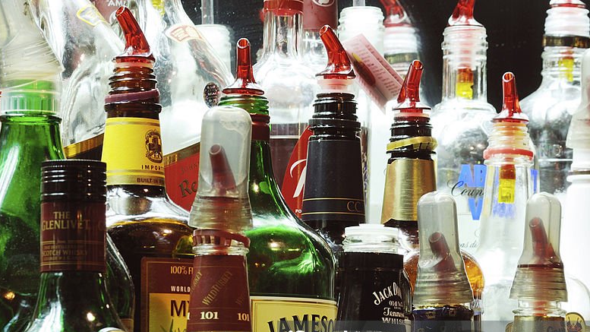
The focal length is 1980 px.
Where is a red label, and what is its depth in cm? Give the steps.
Position in the image: (219, 295)
Endpoints: (219, 331), (220, 255)
Apparent span = √((220 − 219)² + (331 − 255)²) = 76 px
Actual span ≈ 4.2 cm
Depth = focal length × actual span ÷ apparent span = 1980 × 4.2 ÷ 76 = 109.4 cm
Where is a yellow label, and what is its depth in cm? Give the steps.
Position in the image: (133, 152)
Endpoints: (125, 118), (141, 184)
Apparent span = √((141 − 125)² + (184 − 118)²) = 68 px
Actual span ≈ 4.2 cm
Depth = focal length × actual span ÷ apparent span = 1980 × 4.2 ÷ 68 = 122.3 cm
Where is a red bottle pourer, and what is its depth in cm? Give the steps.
Position in the image: (336, 64)
Endpoints: (329, 26), (339, 92)
Apparent span = √((339 − 329)² + (92 − 26)²) = 67 px
Actual span ≈ 4.4 cm
Depth = focal length × actual span ÷ apparent span = 1980 × 4.4 ÷ 67 = 130.0 cm
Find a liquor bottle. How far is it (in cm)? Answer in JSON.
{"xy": [279, 244], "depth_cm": 122.5}
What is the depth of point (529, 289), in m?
1.253
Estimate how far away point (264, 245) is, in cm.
122.3
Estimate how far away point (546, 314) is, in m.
1.252
